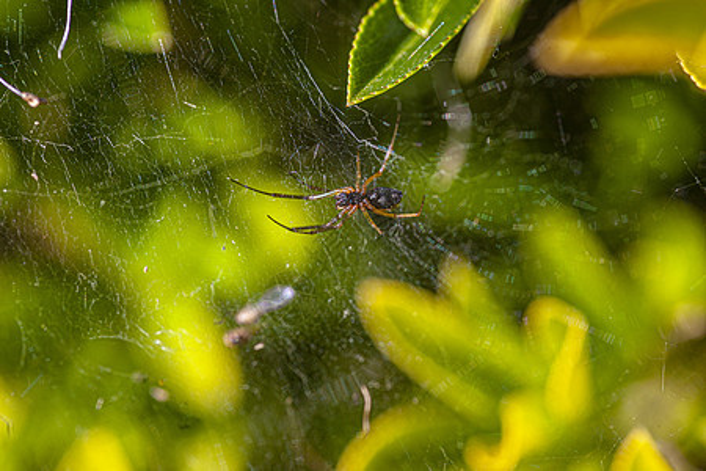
Question: How much jaw opening does the sunlit leaf seen at (446, 341) require?
Answer: 1 centimetre.

Question: Estimate depth: the small spider seen at (350, 200).
Options: 3 centimetres | 6 centimetres | 11 centimetres
Answer: 6 centimetres

Question: What's the overall length of the small spider seen at (350, 200)?
Answer: 2 centimetres.

